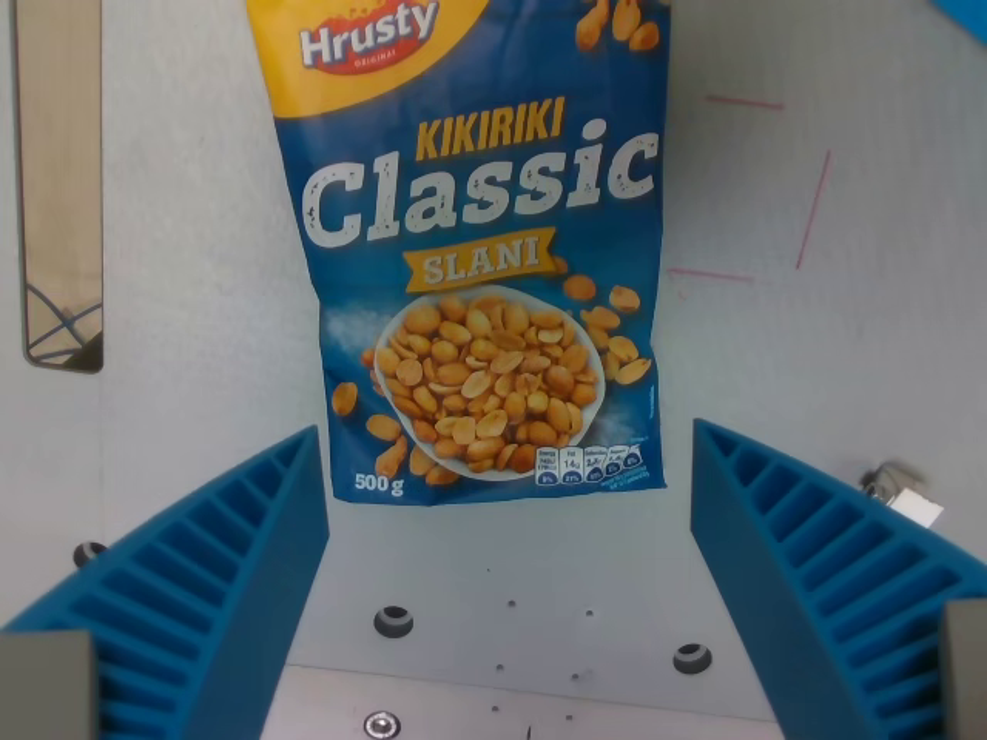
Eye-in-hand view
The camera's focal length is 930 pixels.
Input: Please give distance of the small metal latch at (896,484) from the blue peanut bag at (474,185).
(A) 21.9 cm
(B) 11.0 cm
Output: A
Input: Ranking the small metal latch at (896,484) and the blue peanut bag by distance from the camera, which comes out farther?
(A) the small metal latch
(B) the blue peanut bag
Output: A
